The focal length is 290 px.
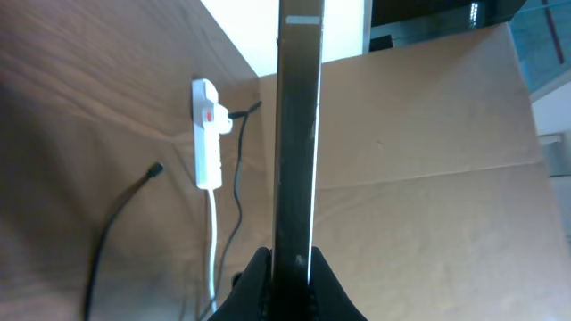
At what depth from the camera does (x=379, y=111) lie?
2.856ft

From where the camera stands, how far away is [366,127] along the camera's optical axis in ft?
2.875

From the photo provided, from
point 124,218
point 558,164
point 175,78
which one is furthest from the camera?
point 558,164

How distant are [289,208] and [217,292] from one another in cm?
53.4

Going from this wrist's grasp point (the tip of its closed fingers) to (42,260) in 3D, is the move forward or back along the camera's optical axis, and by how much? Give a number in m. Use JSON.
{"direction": "forward", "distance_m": 0.155}

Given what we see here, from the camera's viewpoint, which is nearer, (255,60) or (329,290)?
(329,290)

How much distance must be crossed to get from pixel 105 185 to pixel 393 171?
72.6 cm

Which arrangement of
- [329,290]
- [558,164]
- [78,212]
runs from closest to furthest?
[329,290]
[78,212]
[558,164]

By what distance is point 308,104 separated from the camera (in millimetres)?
68

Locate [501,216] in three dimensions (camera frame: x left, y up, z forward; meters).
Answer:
(-0.559, -0.144, 0.748)

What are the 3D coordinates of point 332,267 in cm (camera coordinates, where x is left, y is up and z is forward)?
(-13.1, -31.2, 85.1)

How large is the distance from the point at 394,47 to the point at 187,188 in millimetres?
743

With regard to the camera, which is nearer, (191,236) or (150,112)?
(150,112)

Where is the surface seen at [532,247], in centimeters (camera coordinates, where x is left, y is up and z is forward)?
(-61.5, -21.8, 72.1)

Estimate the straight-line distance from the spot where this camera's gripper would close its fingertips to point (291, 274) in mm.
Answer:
22

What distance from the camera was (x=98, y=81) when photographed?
0.332 m

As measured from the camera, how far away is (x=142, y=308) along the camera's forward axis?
355 millimetres

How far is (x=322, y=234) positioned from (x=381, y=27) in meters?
0.667

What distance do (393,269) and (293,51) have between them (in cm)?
85.7

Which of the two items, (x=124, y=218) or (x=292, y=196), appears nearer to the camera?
(x=292, y=196)

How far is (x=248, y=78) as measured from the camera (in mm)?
897

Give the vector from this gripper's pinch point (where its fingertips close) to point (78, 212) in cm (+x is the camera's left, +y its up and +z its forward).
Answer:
(20.9, -1.8, 19.3)

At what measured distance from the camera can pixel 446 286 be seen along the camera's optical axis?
761 millimetres

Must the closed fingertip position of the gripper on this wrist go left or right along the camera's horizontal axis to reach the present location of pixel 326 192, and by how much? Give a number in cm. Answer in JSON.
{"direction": "right", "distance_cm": 11.8}

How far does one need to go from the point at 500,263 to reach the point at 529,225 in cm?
12.2

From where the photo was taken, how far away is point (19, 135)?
0.800 ft

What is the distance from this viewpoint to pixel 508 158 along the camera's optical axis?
76.2cm
